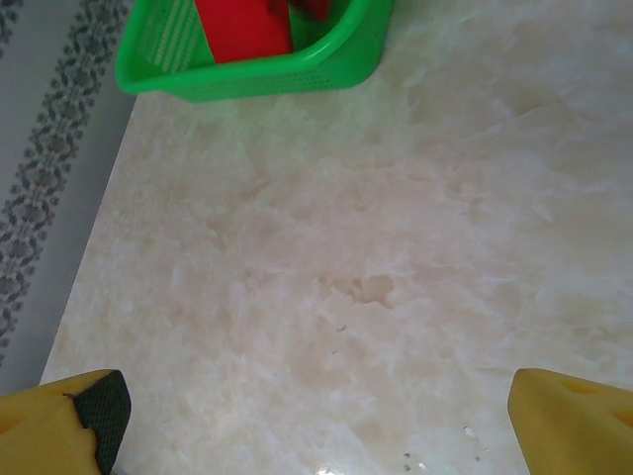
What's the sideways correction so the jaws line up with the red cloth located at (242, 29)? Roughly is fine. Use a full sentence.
The off-center distance of the red cloth located at (242, 29) from the gripper centerline is 6 centimetres to the left.
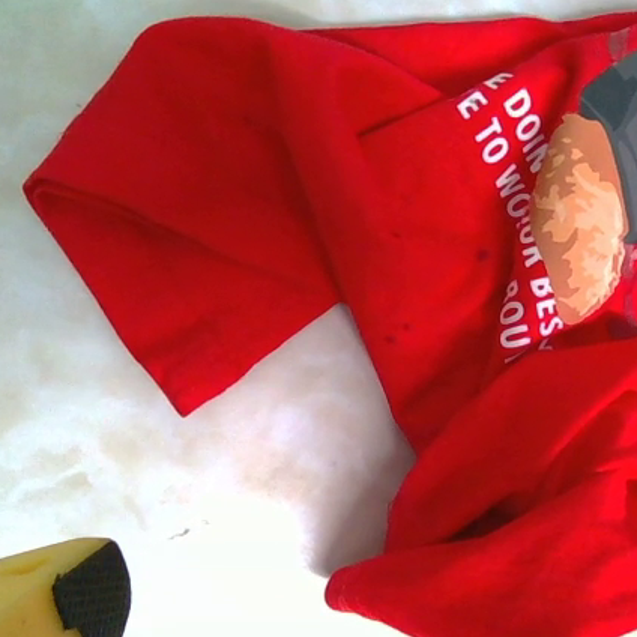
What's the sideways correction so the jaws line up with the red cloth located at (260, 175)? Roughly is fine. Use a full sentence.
The off-center distance of the red cloth located at (260, 175) from the gripper centerline is 4 centimetres to the left.
